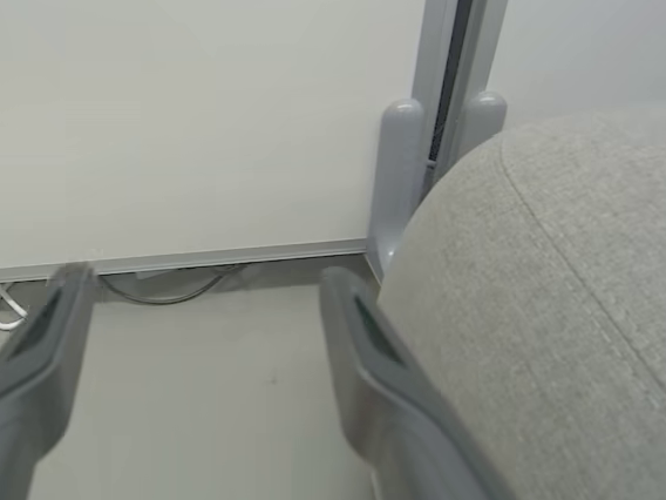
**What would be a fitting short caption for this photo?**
Gripper near whiteboard-like panels and grey upholstery

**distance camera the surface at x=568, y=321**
About 22 cm from the camera.

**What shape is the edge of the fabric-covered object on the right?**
Its edge is rounded, sweeping in a broad curve.

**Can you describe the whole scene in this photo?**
Two dark grey gripper fingers reach in from the bottom of the view over a plain grey floor. Behind them stand smooth white panels with grey edging, and cables lie on the floor along the bottom of the left panel. A rounded, light grey fabric-covered object fills much of the right side.

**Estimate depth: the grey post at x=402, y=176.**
Somewhere near 61 cm.

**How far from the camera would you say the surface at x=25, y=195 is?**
53 cm or so.

